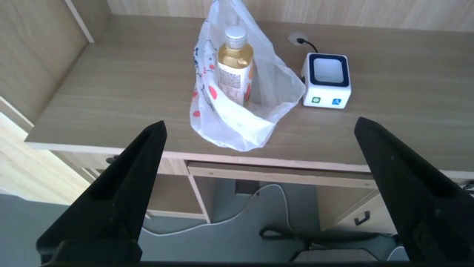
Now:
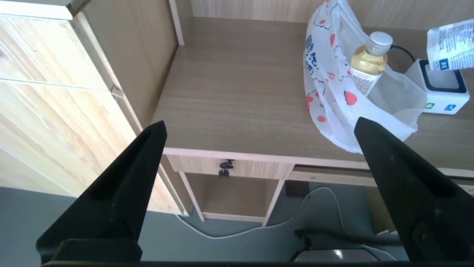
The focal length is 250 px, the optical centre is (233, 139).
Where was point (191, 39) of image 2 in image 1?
[104, 37]
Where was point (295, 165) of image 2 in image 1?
[186, 161]
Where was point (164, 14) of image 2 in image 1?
[60, 12]
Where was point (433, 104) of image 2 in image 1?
[319, 99]
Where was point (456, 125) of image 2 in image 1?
[344, 119]
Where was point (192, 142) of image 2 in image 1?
[72, 138]
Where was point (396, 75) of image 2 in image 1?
[286, 69]
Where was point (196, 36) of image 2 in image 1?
[110, 34]
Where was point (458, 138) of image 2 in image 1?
[341, 131]
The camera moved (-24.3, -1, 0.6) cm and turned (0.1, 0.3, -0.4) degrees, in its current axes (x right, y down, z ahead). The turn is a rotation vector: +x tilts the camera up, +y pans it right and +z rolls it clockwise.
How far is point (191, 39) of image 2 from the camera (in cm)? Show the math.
Match in image 1: (104, 37)
Lens distortion: small
Corrected for the turn = (104, 37) rotated by (-0.1, -0.3, 0.4) degrees = (103, 36)
Parallax in x = 103 − 191 = -88 px
Pixels from centre = 103 − 233 = -130 px
Depth = (focal length × move right − pixels from centre × move ahead) ÷ parallax = (250 × (-24.3) − (-130) × 0.6) ÷ (-88) = (-6075 − (-78)) ÷ (-88) = -5997 ÷ (-88) = 68.1 cm
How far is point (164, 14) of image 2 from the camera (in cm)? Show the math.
Match in image 1: (60, 12)
Lens distortion: small
Corrected for the turn = (60, 12) rotated by (-0.1, -0.3, 0.4) degrees = (59, 11)
Parallax in x = 59 − 164 = -105 px
Pixels from centre = 59 − 233 = -174 px
Depth = (focal length × move right − pixels from centre × move ahead) ÷ parallax = (250 × (-24.3) − (-174) × 0.6) ÷ (-105) = (-6075 − (-104.4)) ÷ (-105) = -5970.6 ÷ (-105) = 56.9 cm
